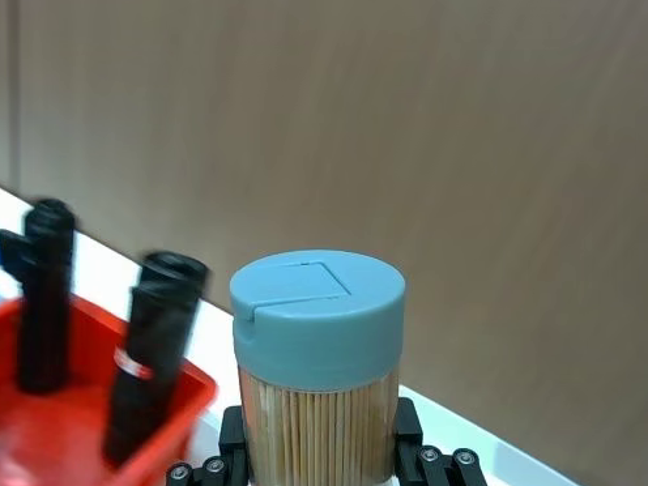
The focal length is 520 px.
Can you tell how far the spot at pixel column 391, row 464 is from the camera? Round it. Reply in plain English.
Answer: The spot at pixel column 391, row 464 has a depth from the camera of 14 centimeters.
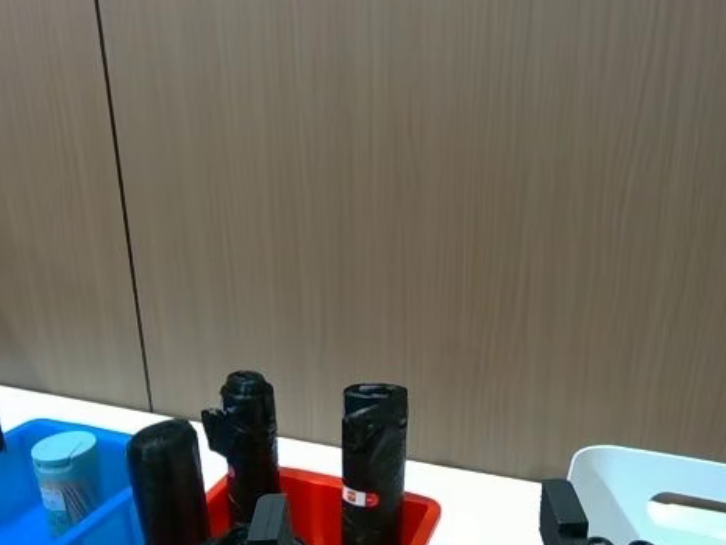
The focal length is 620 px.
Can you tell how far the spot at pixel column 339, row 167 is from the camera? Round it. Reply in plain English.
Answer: The spot at pixel column 339, row 167 has a depth from the camera of 60 centimeters.
